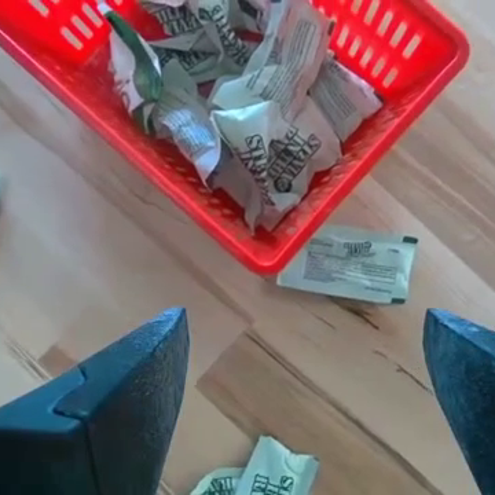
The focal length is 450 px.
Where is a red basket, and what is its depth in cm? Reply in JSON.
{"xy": [398, 43], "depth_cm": 17.9}
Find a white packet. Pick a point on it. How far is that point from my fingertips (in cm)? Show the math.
Where the fingertips would meet: pixel (312, 326), depth ≈ 10.9 cm
White packet: pixel (352, 263), depth ≈ 21.2 cm
Forward = object depth − fingertip depth = 21.2 − 10.9 = 10.3 cm
Right of the fingertips ≈ 2.9 cm
Down from the fingertips ≈ -1.2 cm
Straight-line distance = √(forward² + right² + down²) = √(10.3² + 2.9² + (-1.2)²) = 10.8 cm
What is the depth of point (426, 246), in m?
0.215
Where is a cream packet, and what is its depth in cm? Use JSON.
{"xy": [279, 473], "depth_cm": 20.8}
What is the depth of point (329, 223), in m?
0.215
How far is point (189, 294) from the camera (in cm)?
21.5
